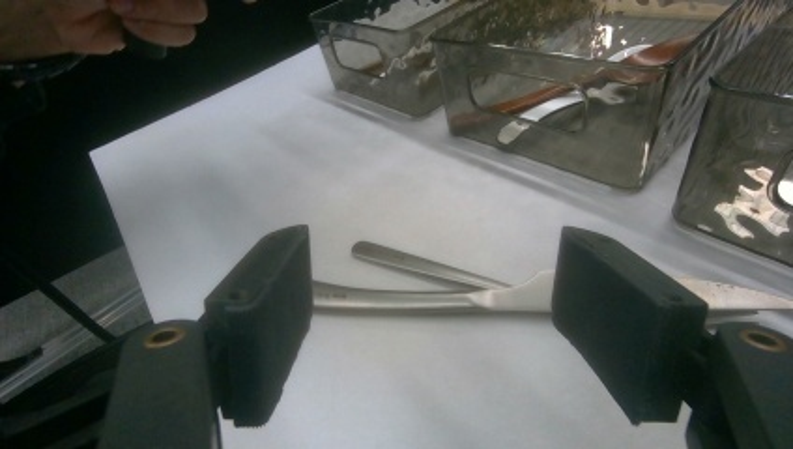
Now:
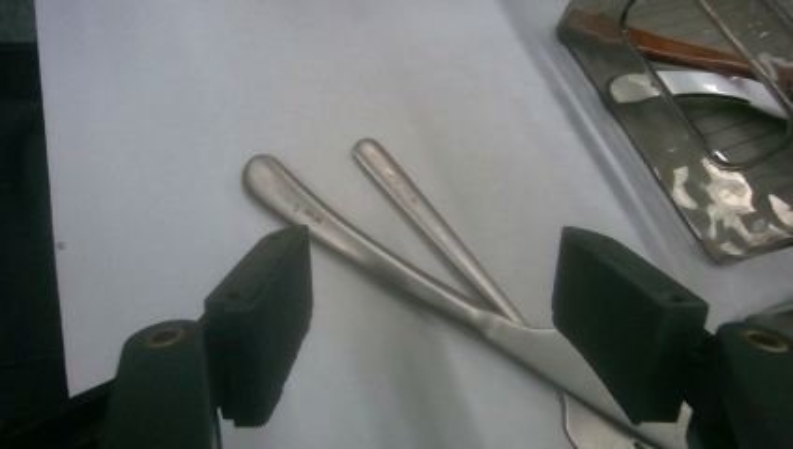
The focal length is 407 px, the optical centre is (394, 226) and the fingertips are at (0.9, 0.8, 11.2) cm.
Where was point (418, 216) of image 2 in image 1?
[407, 265]
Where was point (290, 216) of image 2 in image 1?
[325, 303]
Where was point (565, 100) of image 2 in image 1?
[476, 161]
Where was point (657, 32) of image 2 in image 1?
[504, 100]
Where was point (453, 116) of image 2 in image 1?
[408, 205]
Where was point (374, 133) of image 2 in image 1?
[361, 238]
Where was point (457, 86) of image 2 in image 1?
[403, 189]
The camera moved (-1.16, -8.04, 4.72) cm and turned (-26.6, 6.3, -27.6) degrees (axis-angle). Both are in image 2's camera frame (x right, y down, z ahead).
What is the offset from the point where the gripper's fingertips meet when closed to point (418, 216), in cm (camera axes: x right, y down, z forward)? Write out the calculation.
Match in image 1: (407, 265)
Lens distortion: small
Corrected for the turn = (407, 265) rotated by (26.6, -6.3, 27.6) degrees = (389, 67)
Disparity in y = 67 - 216 = -149 px
Pixels from centre = 67 - 226 = -159 px
Depth = (focal length * move down - pixels from centre * move ahead) / disparity = (407 * (-8.04) - (-159) * 4.72) / (-149) = (-3272.28 - (-750.48)) / (-149) = -2521.8 / (-149) = 16.9 cm
Right of the camera = (x - centre x) * depth / focal length = (418 - 394) * 16.9 / 407 = 1.0 cm
Down from the camera = (y - centre y) * depth / focal length = (216 - 226) * 16.9 / 407 = -0.4 cm
From the fingertips = (right, down, depth) - fingertips = (1.0, -0.4, 16.9) - (0.9, 0.8, 11.2) = (0.1, -1.2, 5.7) cm
Would the fingertips close on that exact spot? no
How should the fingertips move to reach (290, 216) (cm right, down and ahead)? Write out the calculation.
Match in image 1: (325, 303)
Lens distortion: small
Corrected for the turn = (325, 303) rotated by (26.6, -6.3, 27.6) degrees = (292, 61)
Disparity in y = 61 - 216 = -155 px
Pixels from centre = 61 - 226 = -165 px
Depth = (focal length * move down - pixels from centre * move ahead) / disparity = (407 * (-8.04) - (-165) * 4.72) / (-155) = (-3272.28 - (-778.8)) / (-155) = -2493.48 / (-155) = 16.1 cm
Right of the camera = (x - centre x) * depth / focal length = (290 - 394) * 16.1 / 407 = -4.1 cm
Down from the camera = (y - centre y) * depth / focal length = (216 - 226) * 16.1 / 407 = -0.4 cm
From the fingertips = (right, down, depth) - fingertips = (-4.1, -0.4, 16.1) - (0.9, 0.8, 11.2) = (-5.0, -1.2, 4.9) cm
Would the fingertips close on that exact spot? no
